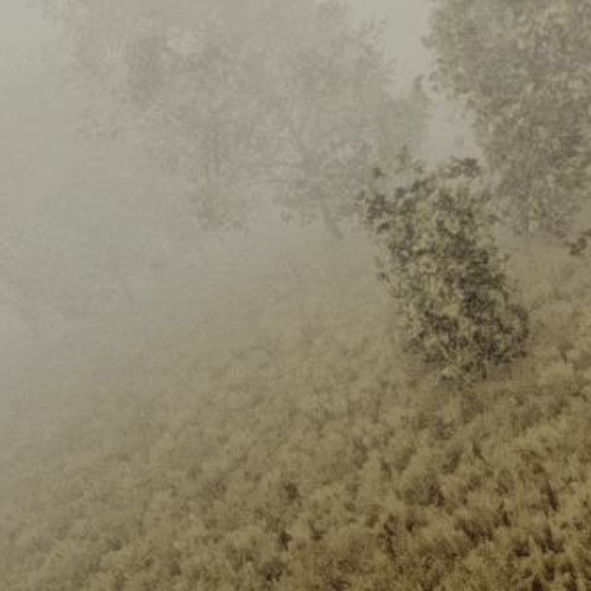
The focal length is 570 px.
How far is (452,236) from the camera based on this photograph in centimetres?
851

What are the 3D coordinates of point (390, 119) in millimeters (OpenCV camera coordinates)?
(3426, -6388, 19431)

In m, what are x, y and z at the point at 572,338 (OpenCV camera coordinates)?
(4.49, 0.66, 9.01)

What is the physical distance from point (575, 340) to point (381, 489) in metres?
3.84

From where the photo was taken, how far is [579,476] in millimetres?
6631

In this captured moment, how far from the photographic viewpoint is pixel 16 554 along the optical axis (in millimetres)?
12829

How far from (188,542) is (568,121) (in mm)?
10020

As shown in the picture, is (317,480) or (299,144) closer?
(317,480)

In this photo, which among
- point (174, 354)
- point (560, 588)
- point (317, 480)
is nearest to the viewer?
point (560, 588)

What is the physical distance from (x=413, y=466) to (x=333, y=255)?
15.0 m

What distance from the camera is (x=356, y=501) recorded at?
858 centimetres

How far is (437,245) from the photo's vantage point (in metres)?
8.22

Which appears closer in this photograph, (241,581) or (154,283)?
(241,581)

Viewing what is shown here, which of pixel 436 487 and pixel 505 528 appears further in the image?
pixel 436 487

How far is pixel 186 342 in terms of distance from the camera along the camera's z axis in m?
21.3

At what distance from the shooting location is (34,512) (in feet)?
48.7

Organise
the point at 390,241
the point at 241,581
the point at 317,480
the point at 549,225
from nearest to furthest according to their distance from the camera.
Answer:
the point at 241,581
the point at 317,480
the point at 390,241
the point at 549,225

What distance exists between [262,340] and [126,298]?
30080 mm

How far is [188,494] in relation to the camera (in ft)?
35.8

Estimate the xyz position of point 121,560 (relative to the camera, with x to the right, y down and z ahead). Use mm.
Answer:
(-2741, 4129, 10405)

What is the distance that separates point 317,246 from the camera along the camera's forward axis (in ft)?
85.6
